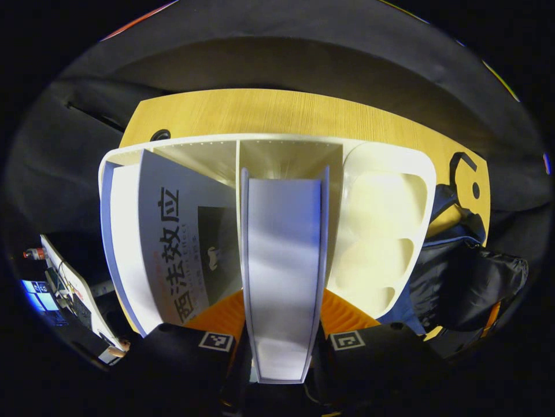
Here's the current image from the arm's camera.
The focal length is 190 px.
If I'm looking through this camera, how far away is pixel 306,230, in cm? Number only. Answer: 8.7
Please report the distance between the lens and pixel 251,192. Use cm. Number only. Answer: 8.8
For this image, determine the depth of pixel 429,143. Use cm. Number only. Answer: 29.5
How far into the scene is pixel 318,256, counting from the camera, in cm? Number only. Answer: 8.7
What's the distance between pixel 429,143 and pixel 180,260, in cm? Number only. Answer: 51.4
